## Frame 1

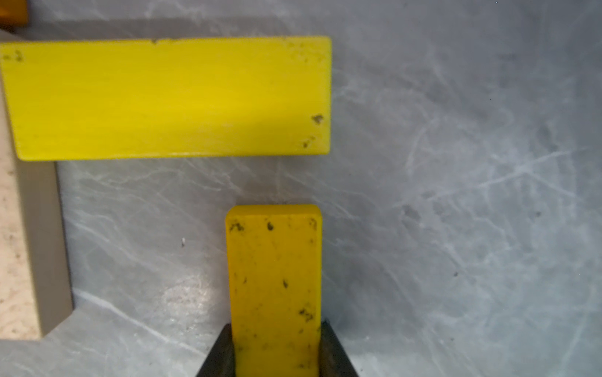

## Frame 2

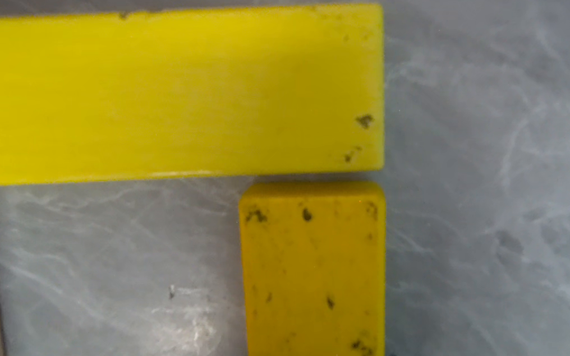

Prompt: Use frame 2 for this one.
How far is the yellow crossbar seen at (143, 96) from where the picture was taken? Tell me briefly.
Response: I'd estimate 3.0in.

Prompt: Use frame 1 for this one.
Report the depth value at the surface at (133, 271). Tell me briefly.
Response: Around 3.5in.

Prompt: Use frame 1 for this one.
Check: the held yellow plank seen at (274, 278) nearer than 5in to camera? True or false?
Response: true

